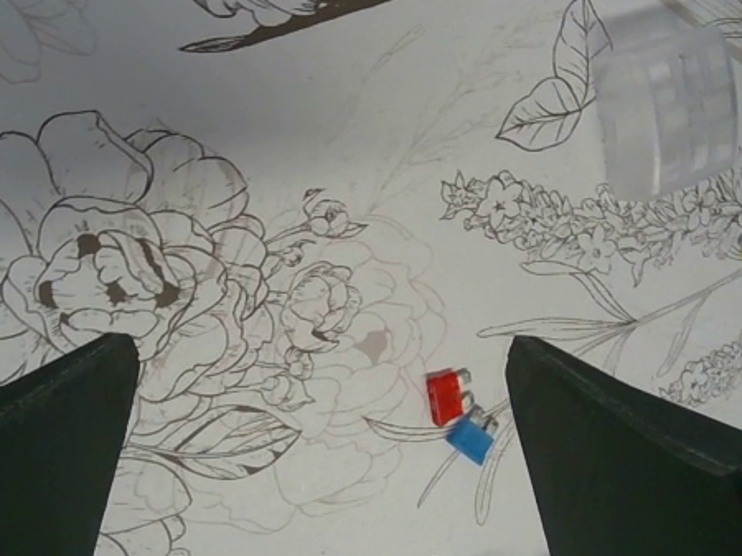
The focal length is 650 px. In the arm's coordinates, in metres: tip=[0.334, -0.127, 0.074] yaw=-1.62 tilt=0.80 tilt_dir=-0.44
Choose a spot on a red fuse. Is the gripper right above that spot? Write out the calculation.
Red fuse: at (447, 395)
Where the gripper would land: (228, 294)
Offset right in the image ≈ 0.085 m
Offset up in the image ≈ -0.046 m
Image right, in the arm's axes = (cos(yaw), sin(yaw)) = (cos(-1.62), sin(-1.62)) = (-0.049, -0.999)
Image up, in the arm's axes = (-sin(yaw), cos(yaw)) = (0.999, -0.049)
Move = offset right × image right + offset up × image up = 0.085 × (-0.049, -0.999) + (-0.046) × (0.999, -0.049) = (-0.050, -0.083) m
New position = tip + move = (0.334, -0.127) + (-0.050, -0.083) = (0.284, -0.210) m
Distance to move = √((-0.050)² + (-0.083)²) = 0.097 m
Lined up (within 0.02 m)? 0.097 ≥ 0.02, so no
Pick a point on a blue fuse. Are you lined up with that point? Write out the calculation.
Blue fuse: at (469, 436)
Where the gripper would land: (228, 294)
Offset right in the image ≈ 0.096 m
Offset up in the image ≈ -0.064 m
Image right, in the arm's axes = (cos(yaw), sin(yaw)) = (cos(-1.62), sin(-1.62)) = (-0.049, -0.999)
Image up, in the arm's axes = (-sin(yaw), cos(yaw)) = (0.999, -0.049)
Move = offset right × image right + offset up × image up = 0.096 × (-0.049, -0.999) + (-0.064) × (0.999, -0.049) = (-0.069, -0.093) m
New position = tip + move = (0.334, -0.127) + (-0.069, -0.093) = (0.265, -0.220) m
Distance to move = √((-0.069)² + (-0.093)²) = 0.116 m
Lined up (within 0.02 m)? 0.116 ≥ 0.02, so no
